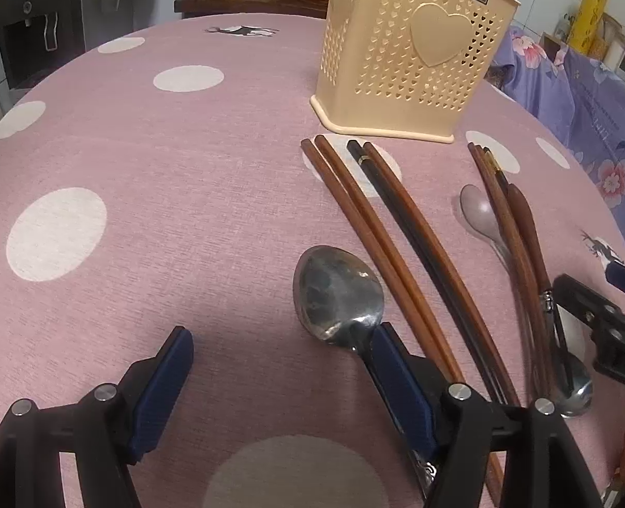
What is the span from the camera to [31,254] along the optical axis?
0.123 meters

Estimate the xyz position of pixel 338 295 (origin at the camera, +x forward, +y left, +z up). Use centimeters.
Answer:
(12.7, -1.0, -1.7)

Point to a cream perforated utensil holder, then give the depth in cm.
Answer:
(411,55), 18.9 cm

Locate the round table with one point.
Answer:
(126,158)

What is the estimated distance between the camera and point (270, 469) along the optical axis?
98 millimetres

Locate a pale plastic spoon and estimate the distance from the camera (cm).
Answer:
(480, 213), 19.6 cm

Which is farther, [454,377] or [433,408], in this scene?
[454,377]

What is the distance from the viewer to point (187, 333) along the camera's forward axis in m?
0.105

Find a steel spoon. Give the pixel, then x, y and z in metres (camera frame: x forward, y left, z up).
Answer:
[341, 298], at (0.126, -0.012, -0.018)

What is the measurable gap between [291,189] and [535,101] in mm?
860

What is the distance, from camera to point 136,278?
132mm

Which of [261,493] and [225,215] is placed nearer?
[261,493]

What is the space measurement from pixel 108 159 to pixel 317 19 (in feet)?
1.744

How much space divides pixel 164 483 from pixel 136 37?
52.0 centimetres

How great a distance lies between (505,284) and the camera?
0.177 metres

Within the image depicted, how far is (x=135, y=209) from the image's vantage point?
15.5 centimetres

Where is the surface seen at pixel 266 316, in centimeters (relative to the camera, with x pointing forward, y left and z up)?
(13.6, 2.0, -2.7)

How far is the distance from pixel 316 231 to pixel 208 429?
0.112m

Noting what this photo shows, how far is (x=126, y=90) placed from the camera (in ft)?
0.762

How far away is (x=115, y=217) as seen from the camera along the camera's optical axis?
149 mm

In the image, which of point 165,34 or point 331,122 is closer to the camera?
point 331,122

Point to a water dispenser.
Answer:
(38, 3)
